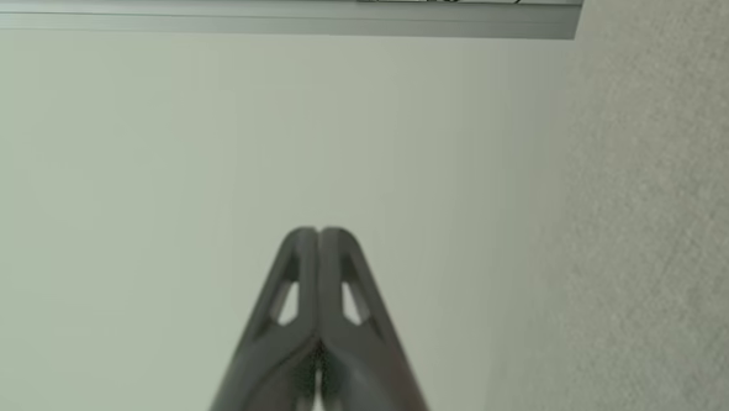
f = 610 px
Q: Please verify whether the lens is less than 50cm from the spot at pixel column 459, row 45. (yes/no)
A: No
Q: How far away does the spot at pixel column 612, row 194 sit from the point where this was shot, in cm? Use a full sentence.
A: The camera sees the spot at pixel column 612, row 194 at a depth of 30.9cm.
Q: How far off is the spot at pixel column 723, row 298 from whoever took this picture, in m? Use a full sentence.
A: The spot at pixel column 723, row 298 is at a depth of 0.220m.
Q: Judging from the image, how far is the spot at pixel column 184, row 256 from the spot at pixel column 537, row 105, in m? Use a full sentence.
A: From the spot at pixel column 184, row 256 to the spot at pixel column 537, row 105 it is 0.513m.
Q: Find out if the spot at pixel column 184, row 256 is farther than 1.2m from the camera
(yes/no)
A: No
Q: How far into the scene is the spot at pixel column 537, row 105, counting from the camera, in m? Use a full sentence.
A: The camera is separated from the spot at pixel column 537, row 105 by 0.734m.
